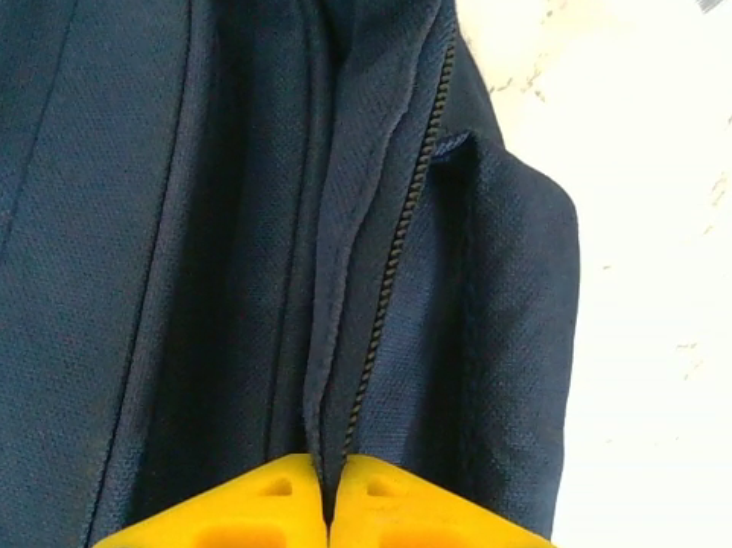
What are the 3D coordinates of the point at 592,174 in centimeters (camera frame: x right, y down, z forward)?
(7.3, -3.2, 20.1)

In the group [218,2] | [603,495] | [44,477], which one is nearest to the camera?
[44,477]

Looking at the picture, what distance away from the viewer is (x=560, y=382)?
4.73 inches

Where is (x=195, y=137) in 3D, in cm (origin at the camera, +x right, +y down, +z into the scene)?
(-3.2, -2.6, 11.2)

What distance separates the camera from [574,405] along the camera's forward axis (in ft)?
0.612

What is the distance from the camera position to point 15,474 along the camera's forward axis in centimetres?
9.5

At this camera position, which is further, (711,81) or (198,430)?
(711,81)

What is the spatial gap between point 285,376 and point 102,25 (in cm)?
7.8

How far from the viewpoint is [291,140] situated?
12.3cm

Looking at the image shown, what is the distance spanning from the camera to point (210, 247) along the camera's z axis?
114 mm

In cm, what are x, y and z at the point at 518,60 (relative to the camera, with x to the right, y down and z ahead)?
(5.0, -7.0, 20.3)

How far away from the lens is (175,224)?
0.357ft

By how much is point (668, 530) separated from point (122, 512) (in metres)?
0.167

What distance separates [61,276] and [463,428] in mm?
80

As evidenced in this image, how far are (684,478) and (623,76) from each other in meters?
0.132

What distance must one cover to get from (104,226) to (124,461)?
1.67 inches

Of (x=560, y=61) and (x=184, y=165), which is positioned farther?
(x=560, y=61)

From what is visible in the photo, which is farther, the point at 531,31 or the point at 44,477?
the point at 531,31

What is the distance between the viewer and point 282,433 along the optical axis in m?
0.107

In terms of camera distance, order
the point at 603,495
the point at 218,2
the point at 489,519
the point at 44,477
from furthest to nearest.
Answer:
the point at 603,495 → the point at 218,2 → the point at 44,477 → the point at 489,519

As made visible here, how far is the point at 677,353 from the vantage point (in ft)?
0.642

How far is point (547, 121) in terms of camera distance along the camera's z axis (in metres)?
0.201

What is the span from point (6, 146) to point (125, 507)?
6.9 centimetres
